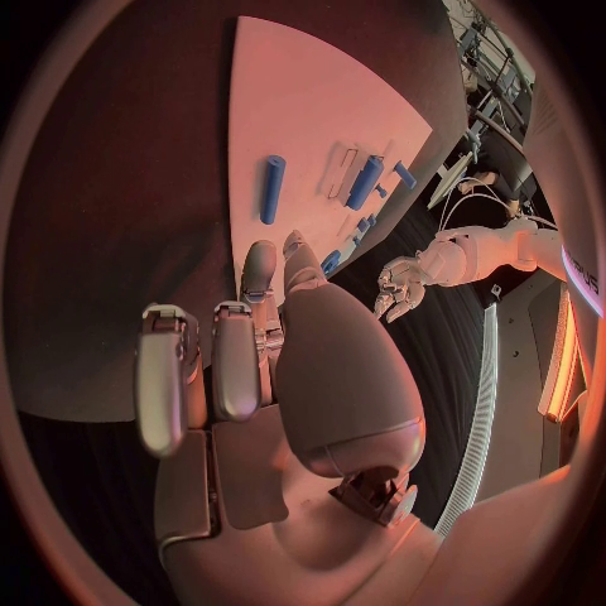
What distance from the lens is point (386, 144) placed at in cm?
17.8

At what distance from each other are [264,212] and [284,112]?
0.068m

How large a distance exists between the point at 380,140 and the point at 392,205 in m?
0.330

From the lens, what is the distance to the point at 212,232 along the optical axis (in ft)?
0.442

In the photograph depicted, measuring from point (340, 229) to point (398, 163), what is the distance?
0.145 m

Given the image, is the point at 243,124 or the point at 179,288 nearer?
the point at 243,124

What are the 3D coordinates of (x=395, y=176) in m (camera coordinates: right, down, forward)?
(0.190, -0.197, 0.263)

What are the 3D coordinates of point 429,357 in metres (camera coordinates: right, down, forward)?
(0.975, 0.330, 1.007)

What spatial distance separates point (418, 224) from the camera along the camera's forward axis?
5.307 ft

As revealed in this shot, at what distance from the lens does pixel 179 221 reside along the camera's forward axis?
0.338 ft

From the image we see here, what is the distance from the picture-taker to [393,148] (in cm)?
18.2

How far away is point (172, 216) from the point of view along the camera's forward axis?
0.313 feet

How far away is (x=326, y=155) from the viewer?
0.143 metres

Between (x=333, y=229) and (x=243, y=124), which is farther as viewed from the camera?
(x=333, y=229)

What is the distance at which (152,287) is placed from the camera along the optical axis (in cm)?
12.0

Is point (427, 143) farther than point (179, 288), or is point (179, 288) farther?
point (427, 143)

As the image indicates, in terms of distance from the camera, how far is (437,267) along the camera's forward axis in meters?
0.314

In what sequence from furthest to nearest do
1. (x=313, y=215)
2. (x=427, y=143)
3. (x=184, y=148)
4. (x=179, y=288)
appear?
1. (x=427, y=143)
2. (x=313, y=215)
3. (x=179, y=288)
4. (x=184, y=148)

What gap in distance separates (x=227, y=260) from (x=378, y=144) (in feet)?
0.726

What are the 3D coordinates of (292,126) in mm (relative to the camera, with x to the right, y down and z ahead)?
(-4, -105, 101)

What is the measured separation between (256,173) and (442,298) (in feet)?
6.078

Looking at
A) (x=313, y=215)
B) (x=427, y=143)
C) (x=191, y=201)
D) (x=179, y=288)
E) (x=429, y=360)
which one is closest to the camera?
(x=191, y=201)

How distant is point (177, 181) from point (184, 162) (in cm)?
1.1
